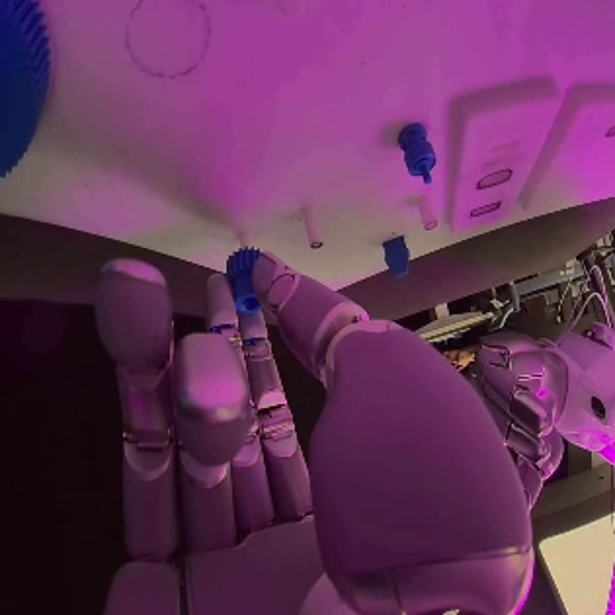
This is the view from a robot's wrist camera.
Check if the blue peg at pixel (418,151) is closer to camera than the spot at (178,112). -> no
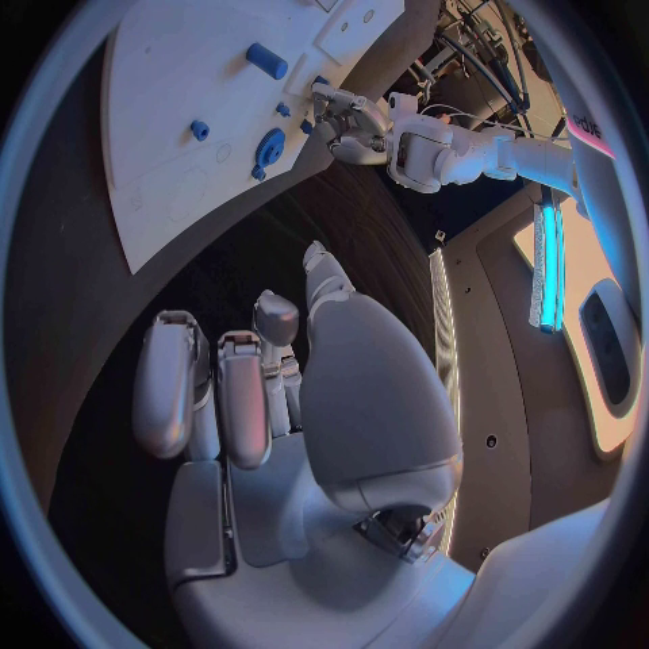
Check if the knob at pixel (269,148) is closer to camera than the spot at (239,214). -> yes
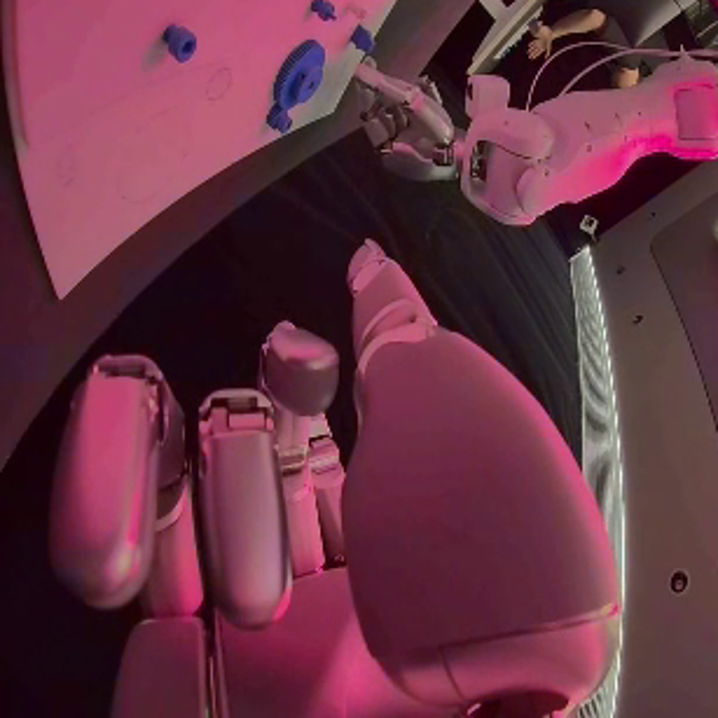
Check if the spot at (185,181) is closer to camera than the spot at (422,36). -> yes
